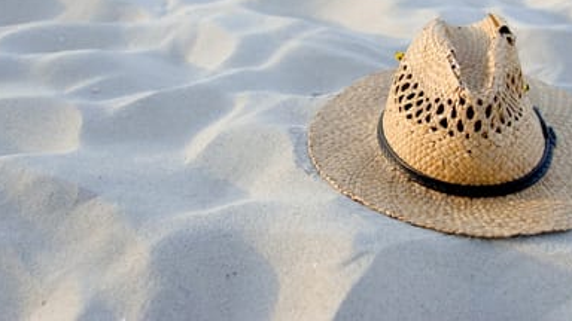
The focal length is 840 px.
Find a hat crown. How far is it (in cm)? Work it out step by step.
Pixel: (464, 106)
Edges: (438, 20), (486, 185)
Apparent span = √((486 − 438)² + (185 − 20)²) = 172 px
Real span ≈ 16.5 cm
Distance = focal length × real span ÷ apparent span = 840 × 16.5 ÷ 172 = 80.6 cm
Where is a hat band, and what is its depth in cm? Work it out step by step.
Pixel: (477, 187)
Edges: (391, 161), (548, 168)
Apparent span = √((548 − 391)² + (168 − 161)²) = 157 px
Real span ≈ 15.1 cm
Distance = focal length × real span ÷ apparent span = 840 × 15.1 ÷ 157 = 80.8 cm
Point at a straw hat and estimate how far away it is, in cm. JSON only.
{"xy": [469, 140], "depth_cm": 78.2}
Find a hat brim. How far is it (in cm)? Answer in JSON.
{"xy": [517, 213], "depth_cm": 78.9}
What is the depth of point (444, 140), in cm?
79.1
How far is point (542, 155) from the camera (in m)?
0.838
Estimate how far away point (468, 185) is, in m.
0.798
